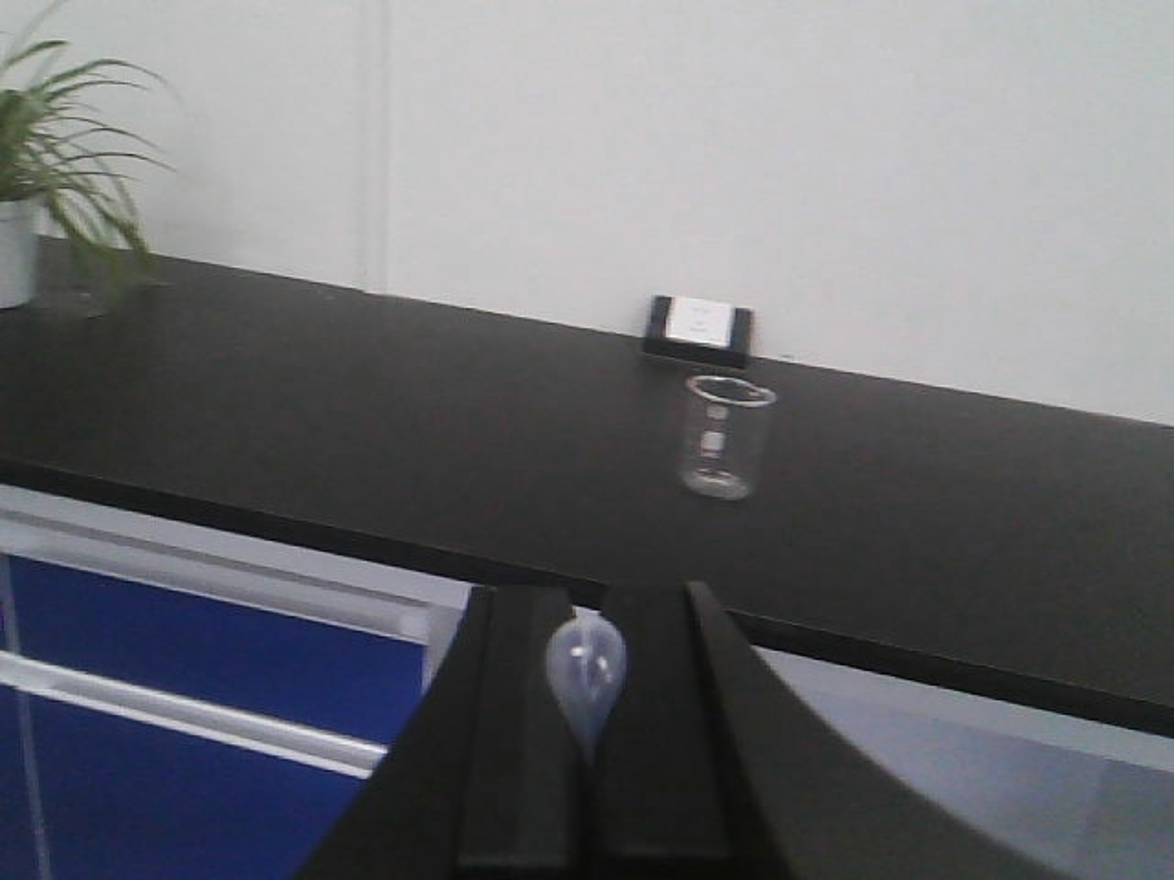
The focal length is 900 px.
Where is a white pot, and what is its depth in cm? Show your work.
Position in the image: (19, 215)
Edge pixels: (19, 202), (19, 305)
Size in pixels = 305 - 202 = 103 px
Actual size ≈ 12.3 cm
Distance = focal length × actual size / size in pixels = 900 × 12.3 / 103 = 107.5 cm
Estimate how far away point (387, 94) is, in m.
1.312
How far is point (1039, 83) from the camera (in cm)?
115.6
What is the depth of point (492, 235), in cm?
134.8
